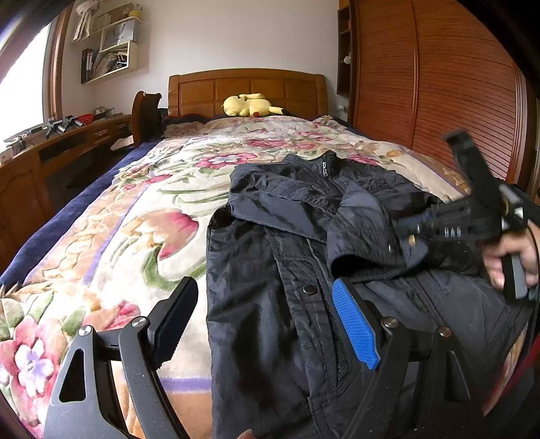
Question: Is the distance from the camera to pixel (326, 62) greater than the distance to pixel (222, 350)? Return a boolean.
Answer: true

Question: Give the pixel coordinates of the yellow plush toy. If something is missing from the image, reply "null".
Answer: (249, 105)

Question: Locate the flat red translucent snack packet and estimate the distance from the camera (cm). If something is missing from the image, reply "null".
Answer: null

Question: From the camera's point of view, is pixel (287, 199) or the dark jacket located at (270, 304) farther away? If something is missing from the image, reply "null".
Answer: pixel (287, 199)

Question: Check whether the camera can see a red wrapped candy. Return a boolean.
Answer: false

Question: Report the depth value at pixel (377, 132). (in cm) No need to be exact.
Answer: 120 cm

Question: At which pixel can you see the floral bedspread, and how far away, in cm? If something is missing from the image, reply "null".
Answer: (111, 236), 29 cm

